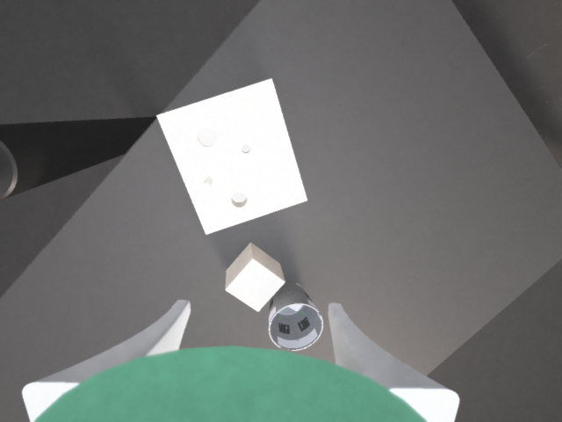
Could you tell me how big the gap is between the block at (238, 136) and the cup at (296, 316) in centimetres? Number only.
12
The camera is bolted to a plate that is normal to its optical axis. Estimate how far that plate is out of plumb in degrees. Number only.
71
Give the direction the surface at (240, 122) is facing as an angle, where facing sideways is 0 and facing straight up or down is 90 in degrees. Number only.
90
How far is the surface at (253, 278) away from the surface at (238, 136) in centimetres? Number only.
18
